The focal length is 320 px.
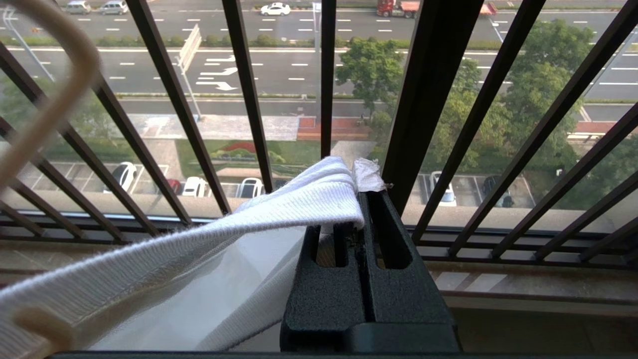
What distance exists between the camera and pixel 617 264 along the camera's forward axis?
998 millimetres

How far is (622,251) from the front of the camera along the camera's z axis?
3.229 feet

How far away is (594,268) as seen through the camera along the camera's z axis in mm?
1001

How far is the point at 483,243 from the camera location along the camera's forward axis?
3.361 feet

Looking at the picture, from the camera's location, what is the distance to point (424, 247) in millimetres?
1049

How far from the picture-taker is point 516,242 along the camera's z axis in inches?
39.74

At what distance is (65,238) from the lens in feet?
3.40
